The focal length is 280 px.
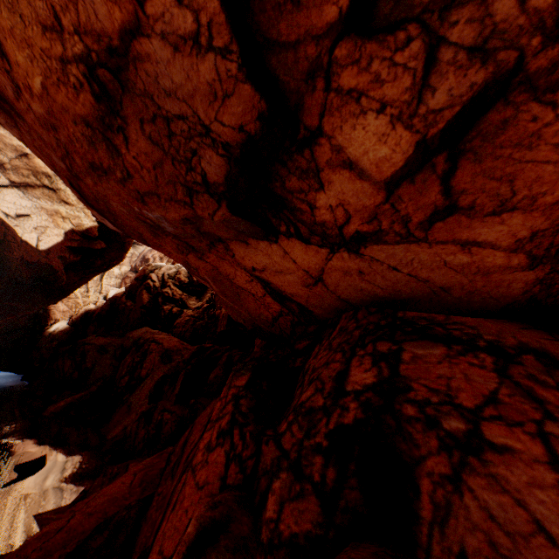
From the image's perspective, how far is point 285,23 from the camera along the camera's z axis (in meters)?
4.05

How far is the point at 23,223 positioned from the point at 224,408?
22.6 meters

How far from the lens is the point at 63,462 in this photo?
55.5ft

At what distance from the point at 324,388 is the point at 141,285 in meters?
39.7

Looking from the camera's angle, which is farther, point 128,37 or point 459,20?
point 128,37

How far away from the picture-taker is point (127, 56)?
211 inches

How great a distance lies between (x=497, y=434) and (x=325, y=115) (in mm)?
4953

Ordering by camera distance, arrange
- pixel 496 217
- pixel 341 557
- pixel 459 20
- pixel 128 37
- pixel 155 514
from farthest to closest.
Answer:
pixel 155 514 → pixel 128 37 → pixel 496 217 → pixel 459 20 → pixel 341 557

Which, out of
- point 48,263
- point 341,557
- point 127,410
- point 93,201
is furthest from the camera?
point 127,410

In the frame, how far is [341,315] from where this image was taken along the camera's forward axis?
6.72 m

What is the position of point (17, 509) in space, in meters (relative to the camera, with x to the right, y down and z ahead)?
(-11.81, 10.36, 12.58)

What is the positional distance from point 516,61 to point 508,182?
1.55 metres

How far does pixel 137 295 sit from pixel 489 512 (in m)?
40.5

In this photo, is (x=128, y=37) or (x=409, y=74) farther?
(x=128, y=37)

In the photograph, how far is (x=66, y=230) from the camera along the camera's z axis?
23.0 m

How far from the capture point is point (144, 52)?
5.07 metres

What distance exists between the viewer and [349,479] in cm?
345

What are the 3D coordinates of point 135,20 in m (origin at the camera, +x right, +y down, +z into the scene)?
(-2.38, -4.29, 4.63)

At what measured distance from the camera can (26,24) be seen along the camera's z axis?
225 inches

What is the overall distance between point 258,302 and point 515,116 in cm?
827

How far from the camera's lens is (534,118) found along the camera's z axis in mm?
3656

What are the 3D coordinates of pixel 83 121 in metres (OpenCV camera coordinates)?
(-4.80, -3.86, 6.84)

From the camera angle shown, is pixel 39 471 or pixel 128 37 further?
pixel 39 471
